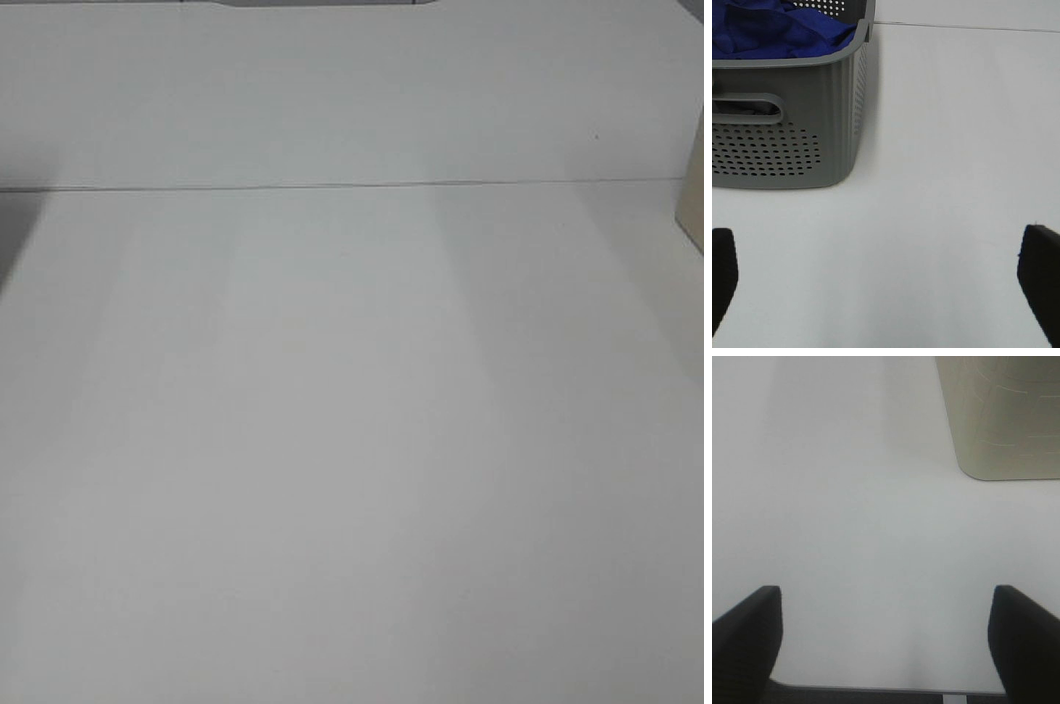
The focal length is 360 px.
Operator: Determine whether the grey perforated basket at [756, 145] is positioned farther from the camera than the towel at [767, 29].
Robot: no
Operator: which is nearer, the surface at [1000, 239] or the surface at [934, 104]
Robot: the surface at [1000, 239]
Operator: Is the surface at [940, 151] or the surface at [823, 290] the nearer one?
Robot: the surface at [823, 290]
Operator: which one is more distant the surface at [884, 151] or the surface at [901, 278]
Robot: the surface at [884, 151]
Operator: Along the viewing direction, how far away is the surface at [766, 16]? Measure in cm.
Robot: 45 cm
